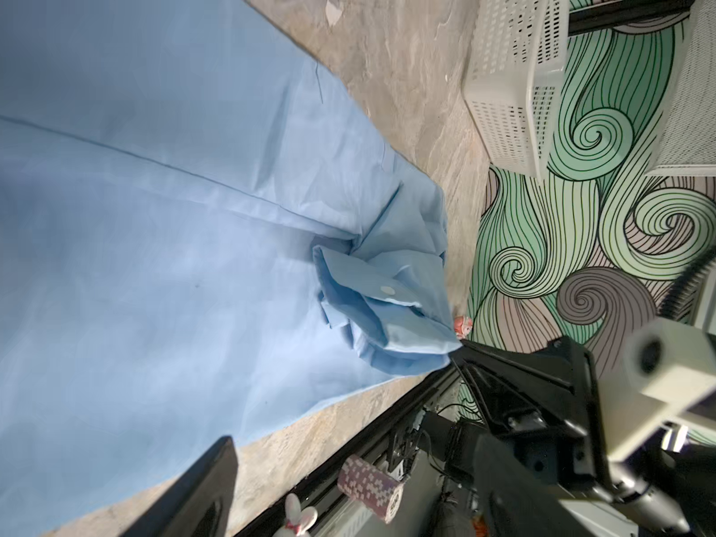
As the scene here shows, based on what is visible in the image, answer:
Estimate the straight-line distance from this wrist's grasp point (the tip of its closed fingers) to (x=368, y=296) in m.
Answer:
0.11

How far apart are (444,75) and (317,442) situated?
0.47 metres

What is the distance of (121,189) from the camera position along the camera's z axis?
5.14 inches

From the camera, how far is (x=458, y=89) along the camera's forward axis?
0.48 metres

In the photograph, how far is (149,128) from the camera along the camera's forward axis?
0.431 ft

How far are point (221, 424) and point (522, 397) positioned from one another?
0.20 metres

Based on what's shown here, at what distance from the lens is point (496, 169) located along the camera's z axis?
0.77 meters

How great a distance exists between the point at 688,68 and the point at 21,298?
853 mm

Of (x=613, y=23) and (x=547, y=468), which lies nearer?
(x=547, y=468)

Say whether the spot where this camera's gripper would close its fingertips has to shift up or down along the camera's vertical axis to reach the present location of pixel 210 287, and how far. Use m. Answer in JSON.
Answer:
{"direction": "up", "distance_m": 0.042}

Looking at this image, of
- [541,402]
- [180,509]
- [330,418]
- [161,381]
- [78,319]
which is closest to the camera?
[180,509]

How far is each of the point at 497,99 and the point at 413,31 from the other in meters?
0.18

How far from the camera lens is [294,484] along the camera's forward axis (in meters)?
0.29

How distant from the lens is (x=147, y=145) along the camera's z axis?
132 mm

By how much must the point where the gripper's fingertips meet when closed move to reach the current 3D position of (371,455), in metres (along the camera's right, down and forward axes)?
(0.020, 0.191, 0.322)

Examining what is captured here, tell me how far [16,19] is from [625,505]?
396 mm

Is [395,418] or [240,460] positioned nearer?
[240,460]

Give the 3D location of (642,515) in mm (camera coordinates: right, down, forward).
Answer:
(201, 163, 210)

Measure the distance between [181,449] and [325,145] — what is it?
19.7 centimetres

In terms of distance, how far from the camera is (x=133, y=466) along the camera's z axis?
15.5cm

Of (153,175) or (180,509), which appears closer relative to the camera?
(180,509)

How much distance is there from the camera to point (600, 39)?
2.129 ft

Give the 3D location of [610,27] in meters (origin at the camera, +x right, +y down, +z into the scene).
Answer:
(0.524, -0.467, 0.639)

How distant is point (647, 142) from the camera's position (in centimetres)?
61.1

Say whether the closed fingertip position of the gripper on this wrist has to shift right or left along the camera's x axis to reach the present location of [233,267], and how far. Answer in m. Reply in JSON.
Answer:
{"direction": "left", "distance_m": 0.074}

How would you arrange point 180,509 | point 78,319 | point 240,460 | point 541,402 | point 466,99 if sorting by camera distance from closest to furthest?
point 180,509
point 78,319
point 541,402
point 240,460
point 466,99

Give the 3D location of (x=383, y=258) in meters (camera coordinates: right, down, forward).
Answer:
(0.022, -0.008, 0.259)
